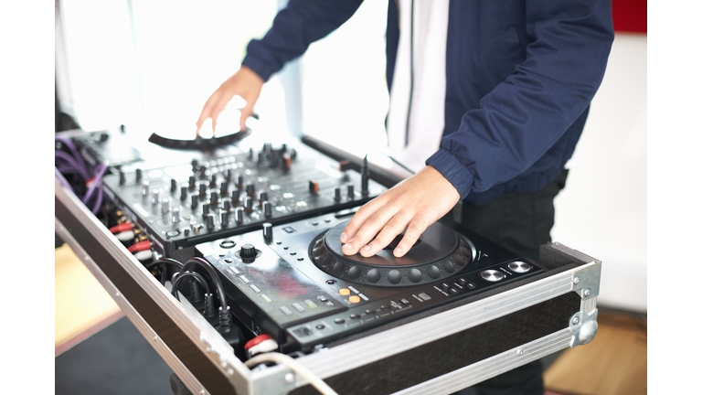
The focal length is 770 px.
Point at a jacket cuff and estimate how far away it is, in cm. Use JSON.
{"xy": [452, 171], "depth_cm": 134.6}
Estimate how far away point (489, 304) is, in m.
1.235
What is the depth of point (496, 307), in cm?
124.6
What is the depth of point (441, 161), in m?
1.356
